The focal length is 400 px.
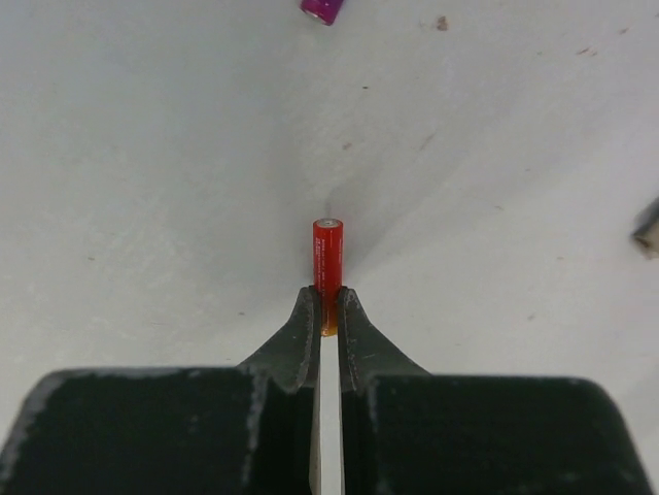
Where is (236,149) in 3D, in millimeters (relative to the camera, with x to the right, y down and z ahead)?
(-31, -32, 127)

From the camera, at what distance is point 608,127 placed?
0.526 feet

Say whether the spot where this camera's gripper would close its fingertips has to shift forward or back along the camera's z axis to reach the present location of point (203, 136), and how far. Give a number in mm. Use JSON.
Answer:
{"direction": "back", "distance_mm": 27}

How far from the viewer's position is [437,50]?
12.8 centimetres

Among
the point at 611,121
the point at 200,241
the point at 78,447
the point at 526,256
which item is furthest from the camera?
the point at 526,256

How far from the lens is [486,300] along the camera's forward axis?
0.189 metres

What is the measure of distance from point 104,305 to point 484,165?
0.148m

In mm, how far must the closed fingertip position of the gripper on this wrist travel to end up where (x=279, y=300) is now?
23

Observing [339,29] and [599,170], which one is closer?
[339,29]

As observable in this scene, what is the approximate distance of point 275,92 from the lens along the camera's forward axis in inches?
4.79

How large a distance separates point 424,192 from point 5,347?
16.0 cm

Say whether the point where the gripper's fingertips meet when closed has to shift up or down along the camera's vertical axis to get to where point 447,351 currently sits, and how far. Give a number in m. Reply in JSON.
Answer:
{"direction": "down", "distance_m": 0.033}

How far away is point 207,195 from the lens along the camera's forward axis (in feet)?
0.431

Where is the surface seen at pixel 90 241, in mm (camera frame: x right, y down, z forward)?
(-79, -3, 129)

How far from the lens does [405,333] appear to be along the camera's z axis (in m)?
0.186

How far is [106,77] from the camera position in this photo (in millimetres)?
109

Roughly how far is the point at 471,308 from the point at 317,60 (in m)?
0.129

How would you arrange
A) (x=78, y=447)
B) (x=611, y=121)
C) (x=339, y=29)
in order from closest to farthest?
(x=78, y=447) < (x=339, y=29) < (x=611, y=121)

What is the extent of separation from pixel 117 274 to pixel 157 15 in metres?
0.082

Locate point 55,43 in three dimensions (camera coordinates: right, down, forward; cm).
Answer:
(-7.2, -5.3, 10.2)

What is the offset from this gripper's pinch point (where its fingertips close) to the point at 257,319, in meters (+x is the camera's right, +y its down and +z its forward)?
(-0.029, 0.011, 0.011)

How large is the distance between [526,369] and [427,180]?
139mm

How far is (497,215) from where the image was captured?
0.167 meters

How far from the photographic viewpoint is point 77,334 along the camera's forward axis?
0.144 metres

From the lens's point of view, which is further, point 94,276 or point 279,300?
point 279,300

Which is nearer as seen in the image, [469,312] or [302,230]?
[302,230]
